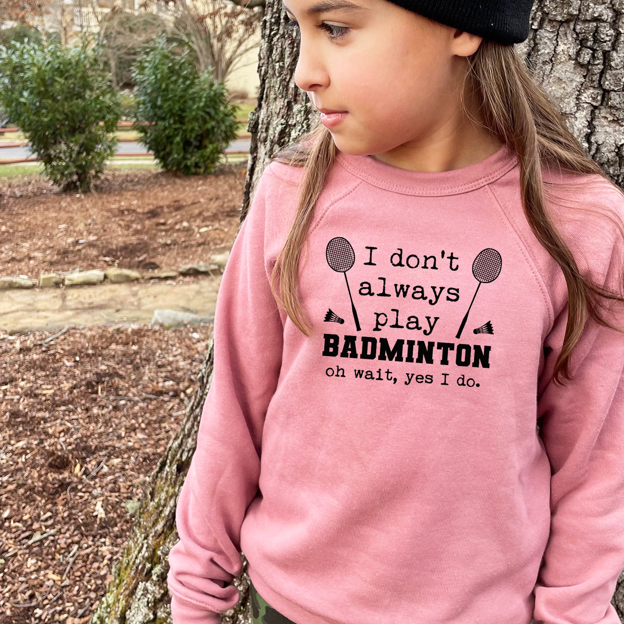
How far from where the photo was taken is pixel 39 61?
31.7 feet

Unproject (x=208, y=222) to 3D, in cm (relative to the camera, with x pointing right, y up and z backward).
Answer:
(-109, 94, -823)

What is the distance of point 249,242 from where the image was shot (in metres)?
1.35

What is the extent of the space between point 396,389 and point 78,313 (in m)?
4.69

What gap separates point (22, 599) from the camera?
2.59 m

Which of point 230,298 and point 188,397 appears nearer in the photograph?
point 230,298

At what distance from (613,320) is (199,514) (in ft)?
2.65

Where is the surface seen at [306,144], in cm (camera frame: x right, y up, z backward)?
(-1, 30, -138)

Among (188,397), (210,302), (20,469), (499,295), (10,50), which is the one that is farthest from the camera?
(10,50)

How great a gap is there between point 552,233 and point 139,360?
3.43 metres

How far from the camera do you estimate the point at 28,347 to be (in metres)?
4.57

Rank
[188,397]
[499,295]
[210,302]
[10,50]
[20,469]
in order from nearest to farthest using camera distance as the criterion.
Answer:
1. [499,295]
2. [20,469]
3. [188,397]
4. [210,302]
5. [10,50]

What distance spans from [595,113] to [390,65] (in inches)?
23.3

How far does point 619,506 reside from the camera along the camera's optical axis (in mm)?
1289

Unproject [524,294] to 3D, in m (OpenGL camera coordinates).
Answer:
(0.33, 0.03, -1.21)

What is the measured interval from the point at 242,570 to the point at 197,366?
2.54 m

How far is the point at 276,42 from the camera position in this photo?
6.40ft

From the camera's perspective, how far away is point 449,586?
4.17 ft

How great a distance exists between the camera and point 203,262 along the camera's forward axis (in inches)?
271

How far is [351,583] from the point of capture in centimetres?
130

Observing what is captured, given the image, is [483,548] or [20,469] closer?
[483,548]

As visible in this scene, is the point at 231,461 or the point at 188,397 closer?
the point at 231,461

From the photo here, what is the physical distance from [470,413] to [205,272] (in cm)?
557
